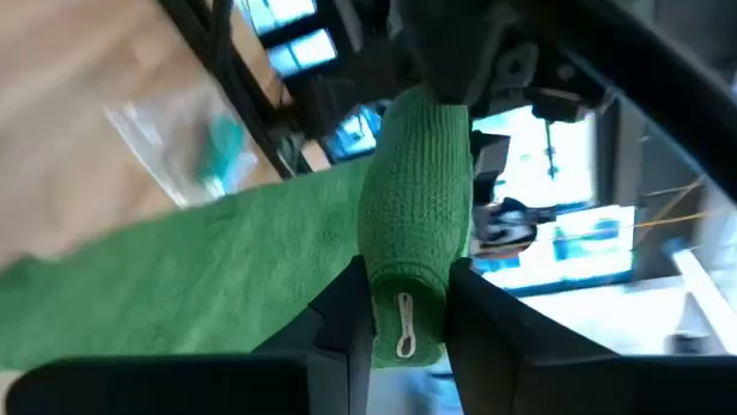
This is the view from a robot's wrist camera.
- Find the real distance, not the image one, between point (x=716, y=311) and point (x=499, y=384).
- About 190 in
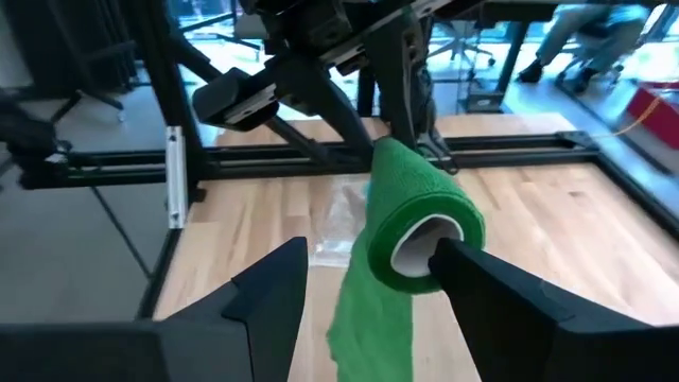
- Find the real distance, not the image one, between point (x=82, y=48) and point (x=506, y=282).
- About 107 in
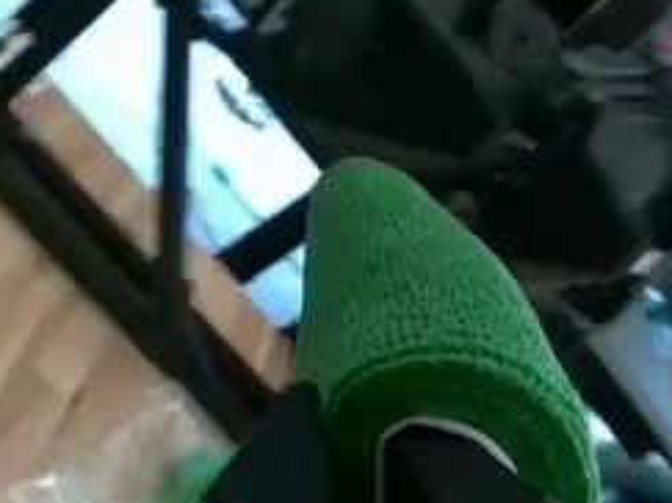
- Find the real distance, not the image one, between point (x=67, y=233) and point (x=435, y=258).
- About 22 in
